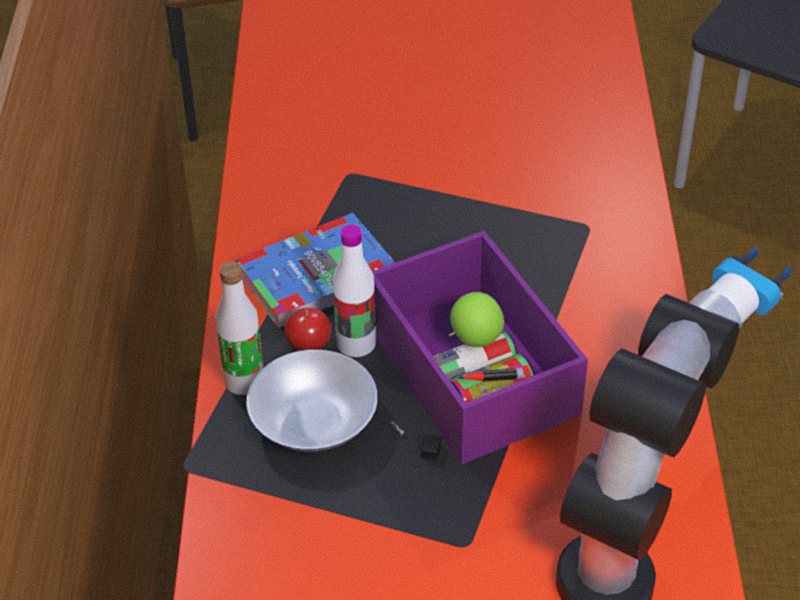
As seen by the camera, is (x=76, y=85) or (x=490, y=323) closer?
(x=490, y=323)

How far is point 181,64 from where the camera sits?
13.100 feet

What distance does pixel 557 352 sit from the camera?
7.326 feet

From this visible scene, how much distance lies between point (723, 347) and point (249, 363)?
677 millimetres

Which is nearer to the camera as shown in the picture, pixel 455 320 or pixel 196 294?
pixel 455 320

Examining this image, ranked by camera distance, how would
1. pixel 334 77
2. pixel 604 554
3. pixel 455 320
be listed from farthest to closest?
pixel 334 77
pixel 455 320
pixel 604 554

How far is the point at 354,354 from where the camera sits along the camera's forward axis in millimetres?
2332

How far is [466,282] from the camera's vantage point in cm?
240.0

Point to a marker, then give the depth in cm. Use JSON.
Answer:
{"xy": [495, 375], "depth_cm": 219.7}

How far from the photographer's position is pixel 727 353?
6.937 feet

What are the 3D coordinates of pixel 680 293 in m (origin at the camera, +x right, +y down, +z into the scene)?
(0.442, -0.010, 2.424)

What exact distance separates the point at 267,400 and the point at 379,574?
0.335m

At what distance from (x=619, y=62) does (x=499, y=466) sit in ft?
3.224

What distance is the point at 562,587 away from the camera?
6.575ft

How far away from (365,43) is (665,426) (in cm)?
132.3

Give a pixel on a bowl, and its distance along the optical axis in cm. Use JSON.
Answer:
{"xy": [312, 400], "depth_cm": 227.0}

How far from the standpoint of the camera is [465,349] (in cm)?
226.8

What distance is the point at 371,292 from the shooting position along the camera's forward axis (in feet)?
7.415

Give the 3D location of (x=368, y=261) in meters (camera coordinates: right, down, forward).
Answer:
(-0.050, -0.061, 2.440)
